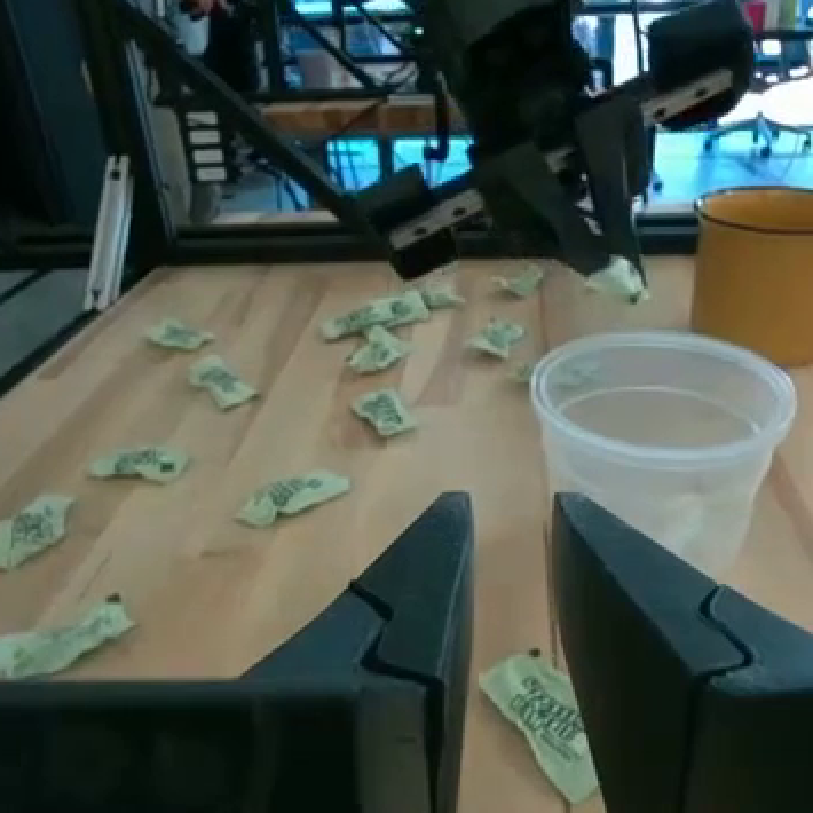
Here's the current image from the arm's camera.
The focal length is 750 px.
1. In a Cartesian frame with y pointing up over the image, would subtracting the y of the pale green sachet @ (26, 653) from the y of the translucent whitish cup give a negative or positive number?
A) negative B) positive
B) positive
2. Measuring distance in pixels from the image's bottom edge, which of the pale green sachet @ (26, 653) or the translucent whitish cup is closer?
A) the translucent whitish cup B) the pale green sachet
B) the pale green sachet
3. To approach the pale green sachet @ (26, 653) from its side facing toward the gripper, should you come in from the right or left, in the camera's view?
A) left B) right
B) right
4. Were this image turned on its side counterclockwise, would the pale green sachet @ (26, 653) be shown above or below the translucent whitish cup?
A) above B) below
B) below
